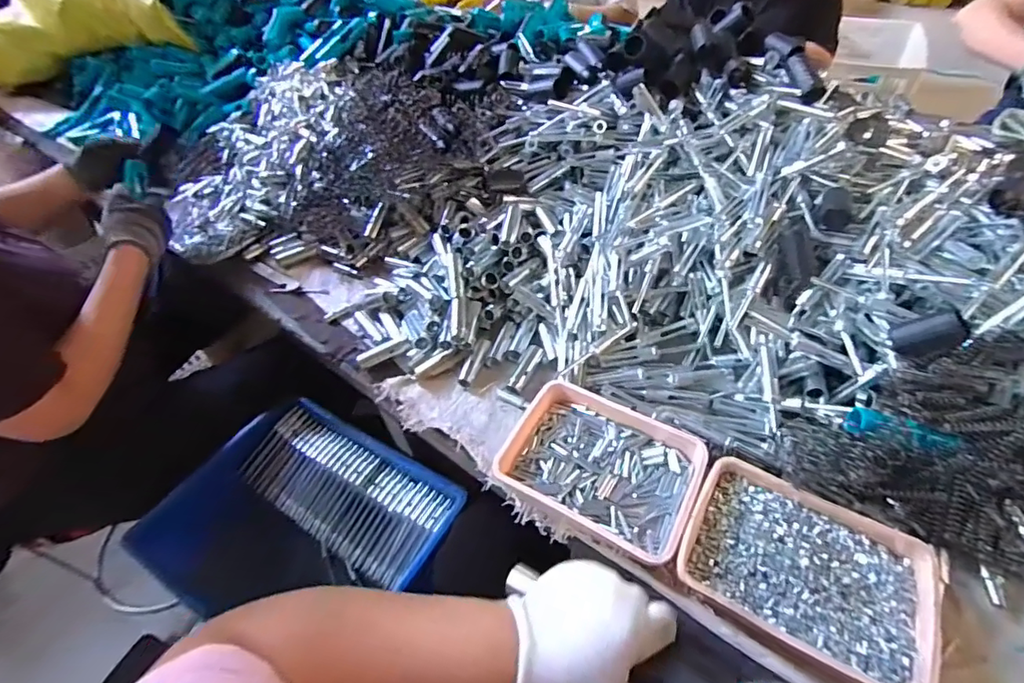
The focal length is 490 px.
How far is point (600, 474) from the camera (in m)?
0.514
